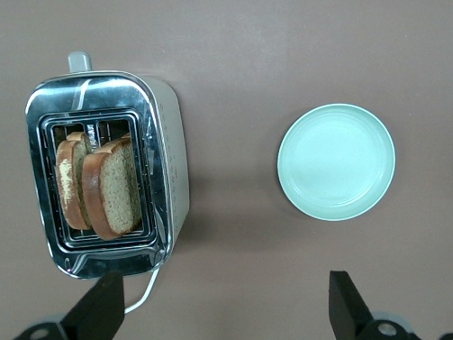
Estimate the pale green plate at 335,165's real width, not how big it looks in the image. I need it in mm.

The span of the pale green plate at 335,165 from edge to edge is 198 millimetres.

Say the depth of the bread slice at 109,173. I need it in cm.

The estimated depth of the bread slice at 109,173 from the camera is 38.3 centimetres.

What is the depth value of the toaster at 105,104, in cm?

The range from the camera to the toaster at 105,104 is 39.3 centimetres.

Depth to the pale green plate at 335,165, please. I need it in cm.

Relative to the camera, the pale green plate at 335,165 sits at a depth of 59.6 centimetres.

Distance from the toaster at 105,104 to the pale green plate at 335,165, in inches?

A straight line from the pale green plate at 335,165 to the toaster at 105,104 would be 14.9 inches long.

